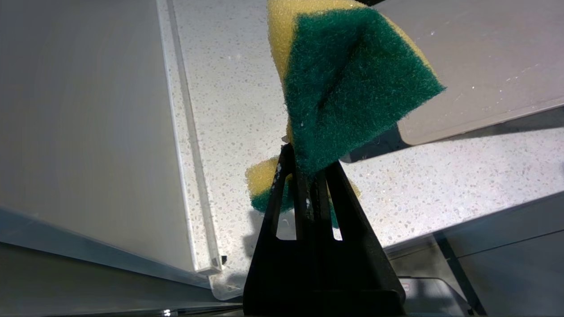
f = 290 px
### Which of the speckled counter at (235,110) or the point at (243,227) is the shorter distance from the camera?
The point at (243,227).

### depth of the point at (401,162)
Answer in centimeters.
~33.7cm.

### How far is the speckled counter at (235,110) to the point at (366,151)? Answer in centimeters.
~17.1cm.

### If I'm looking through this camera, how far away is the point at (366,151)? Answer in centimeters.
~34.5cm.

